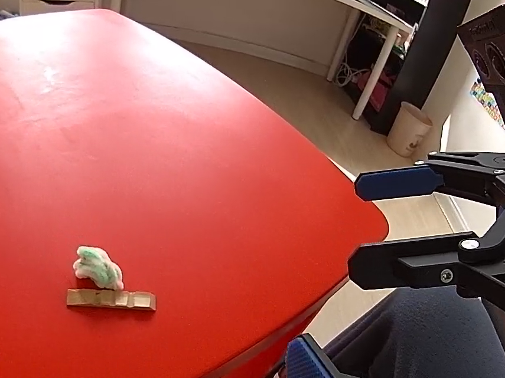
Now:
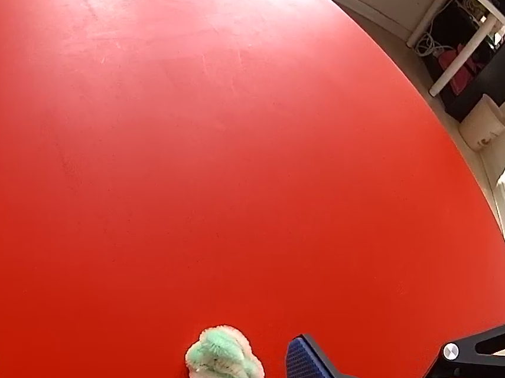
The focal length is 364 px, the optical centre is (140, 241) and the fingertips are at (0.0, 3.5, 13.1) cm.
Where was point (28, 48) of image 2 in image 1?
out of view
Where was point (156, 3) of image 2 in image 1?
[62, 92]
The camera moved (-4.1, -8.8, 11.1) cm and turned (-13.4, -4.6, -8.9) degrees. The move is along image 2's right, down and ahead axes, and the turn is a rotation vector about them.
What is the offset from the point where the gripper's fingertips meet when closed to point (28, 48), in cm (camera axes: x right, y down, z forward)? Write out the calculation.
Same point in image 1: out of view, so can't triangulate
Depth by eye ~ 20.7 cm
Right of the camera ~ -7.3 cm
Down from the camera ~ -12.7 cm
From the fingertips = (right, down, depth) - fingertips = (-7.3, -12.7, 20.7) - (0.0, 3.5, 13.1) = (-7.3, -16.2, 7.6) cm
If I closed now, would that point be between the fingertips? no
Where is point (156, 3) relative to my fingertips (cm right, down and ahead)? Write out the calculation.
Same point in image 1: (62, 92)
Lens distortion: too large to triangulate
Depth by eye ~ 25.0 cm
Right of the camera ~ 1.3 cm
Down from the camera ~ -19.4 cm
From the fingertips = (right, down, depth) - fingertips = (1.3, -19.4, 25.0) - (0.0, 3.5, 13.1) = (1.3, -22.9, 11.9) cm
If I closed now, would that point be between the fingertips? no
